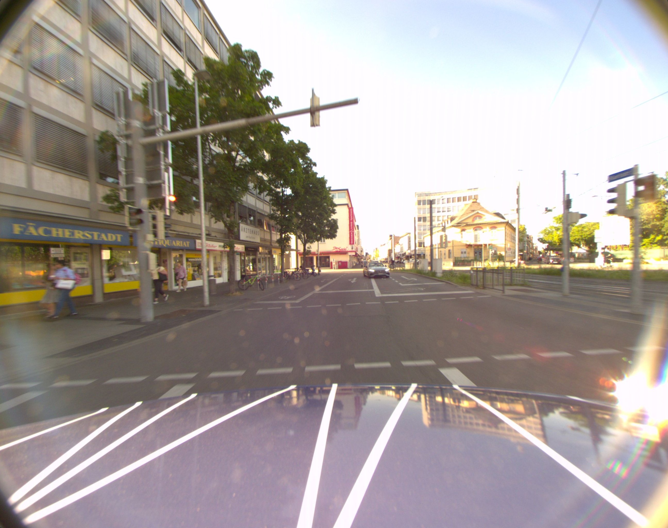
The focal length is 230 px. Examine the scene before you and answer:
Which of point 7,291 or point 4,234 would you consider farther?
point 7,291

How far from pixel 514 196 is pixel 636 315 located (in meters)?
91.8

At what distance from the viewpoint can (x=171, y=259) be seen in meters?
13.3

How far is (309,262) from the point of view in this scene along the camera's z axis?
177ft

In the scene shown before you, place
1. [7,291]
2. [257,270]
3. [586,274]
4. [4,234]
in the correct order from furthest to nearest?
[257,270] > [586,274] > [7,291] > [4,234]

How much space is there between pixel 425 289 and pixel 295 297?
20.9ft

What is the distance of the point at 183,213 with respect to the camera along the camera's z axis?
30.5 feet

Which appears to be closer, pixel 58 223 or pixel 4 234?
pixel 4 234

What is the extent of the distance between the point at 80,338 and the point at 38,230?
389 cm

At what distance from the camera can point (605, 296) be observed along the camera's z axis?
823cm

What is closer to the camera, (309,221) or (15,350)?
(15,350)

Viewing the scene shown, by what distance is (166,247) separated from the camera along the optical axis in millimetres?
11067

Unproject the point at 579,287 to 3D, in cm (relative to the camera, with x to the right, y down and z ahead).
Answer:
(1123, 96, 1080)

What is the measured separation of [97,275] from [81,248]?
1.21 meters

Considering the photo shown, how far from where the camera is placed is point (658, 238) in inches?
1906

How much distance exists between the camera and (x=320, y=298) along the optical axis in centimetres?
1098

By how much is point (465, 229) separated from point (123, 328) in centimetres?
5721

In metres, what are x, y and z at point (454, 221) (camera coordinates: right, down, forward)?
(26.22, -10.01, 51.58)

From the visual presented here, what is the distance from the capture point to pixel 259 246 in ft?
67.2

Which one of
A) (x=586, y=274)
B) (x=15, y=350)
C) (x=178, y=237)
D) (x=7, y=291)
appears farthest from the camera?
(x=586, y=274)

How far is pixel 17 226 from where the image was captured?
250 inches

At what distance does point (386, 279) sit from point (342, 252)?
3057cm

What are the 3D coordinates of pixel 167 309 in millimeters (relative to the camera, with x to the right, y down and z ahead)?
(-6383, 1623, 8929)
